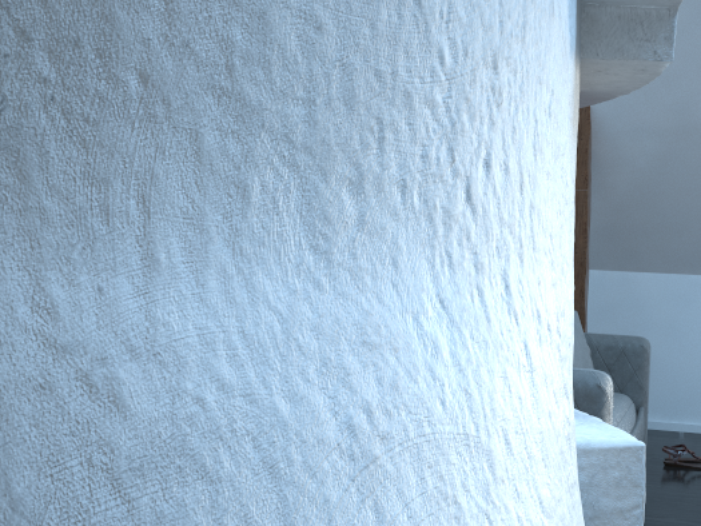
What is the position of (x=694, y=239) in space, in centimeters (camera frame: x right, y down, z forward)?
(204, -14, 688)

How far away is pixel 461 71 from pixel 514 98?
0.54 feet

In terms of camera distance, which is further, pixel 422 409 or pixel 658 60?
pixel 658 60

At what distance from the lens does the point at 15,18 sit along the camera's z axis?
1178 mm

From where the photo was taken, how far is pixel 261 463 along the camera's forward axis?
1190 mm

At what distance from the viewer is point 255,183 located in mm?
1315

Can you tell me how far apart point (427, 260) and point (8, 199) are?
543mm

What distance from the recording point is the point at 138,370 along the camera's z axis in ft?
3.82

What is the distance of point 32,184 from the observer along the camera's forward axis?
1179 mm

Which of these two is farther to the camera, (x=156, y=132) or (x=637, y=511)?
(x=637, y=511)

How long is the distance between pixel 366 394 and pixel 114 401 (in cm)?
31

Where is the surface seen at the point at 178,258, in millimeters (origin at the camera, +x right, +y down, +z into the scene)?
(-178, -5, 1245)

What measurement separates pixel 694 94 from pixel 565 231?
4617 millimetres

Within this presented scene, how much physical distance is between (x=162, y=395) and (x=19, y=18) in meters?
0.40

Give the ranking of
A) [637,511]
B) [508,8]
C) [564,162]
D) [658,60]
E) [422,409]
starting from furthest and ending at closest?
[637,511] → [658,60] → [564,162] → [508,8] → [422,409]

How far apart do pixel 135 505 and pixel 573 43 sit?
1204 mm

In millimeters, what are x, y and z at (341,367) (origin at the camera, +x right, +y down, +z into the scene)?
(-10, 115, 1315)

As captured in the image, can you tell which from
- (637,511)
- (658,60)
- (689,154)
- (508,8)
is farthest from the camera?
(689,154)

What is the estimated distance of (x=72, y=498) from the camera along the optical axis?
3.52 ft

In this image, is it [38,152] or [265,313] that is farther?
[265,313]

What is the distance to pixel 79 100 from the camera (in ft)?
3.96

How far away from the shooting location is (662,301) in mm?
7113

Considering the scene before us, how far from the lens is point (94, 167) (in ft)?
3.98
